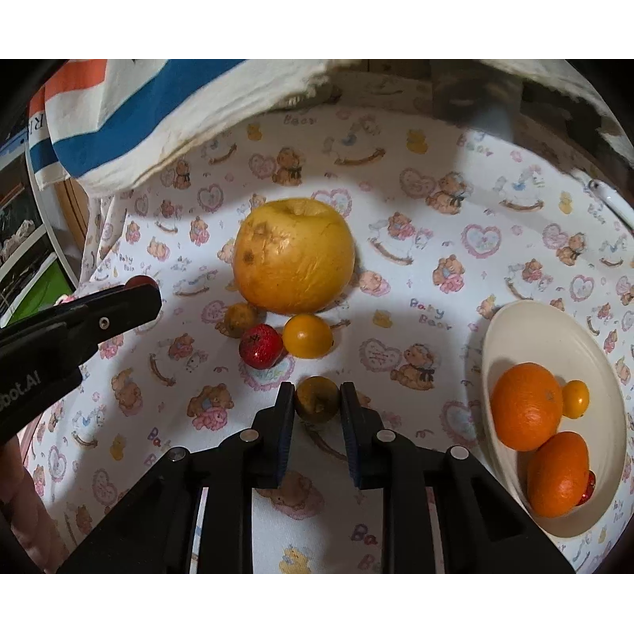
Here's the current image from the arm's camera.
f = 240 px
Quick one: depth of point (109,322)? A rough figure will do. 72 mm
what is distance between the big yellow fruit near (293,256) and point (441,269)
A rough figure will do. 133 mm
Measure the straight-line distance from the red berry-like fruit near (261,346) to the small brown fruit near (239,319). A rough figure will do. 31 mm
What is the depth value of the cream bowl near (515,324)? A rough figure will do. 144 mm
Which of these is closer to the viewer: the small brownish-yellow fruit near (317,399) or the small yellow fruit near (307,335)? the small brownish-yellow fruit
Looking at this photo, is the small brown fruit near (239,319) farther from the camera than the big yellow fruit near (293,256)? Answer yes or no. yes
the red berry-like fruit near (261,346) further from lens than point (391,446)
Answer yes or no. yes
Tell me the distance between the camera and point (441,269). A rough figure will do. 188 mm
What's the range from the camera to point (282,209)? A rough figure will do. 146 mm
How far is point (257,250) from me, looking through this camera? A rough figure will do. 136 mm
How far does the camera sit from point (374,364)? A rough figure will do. 151 mm
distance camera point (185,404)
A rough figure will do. 133 mm
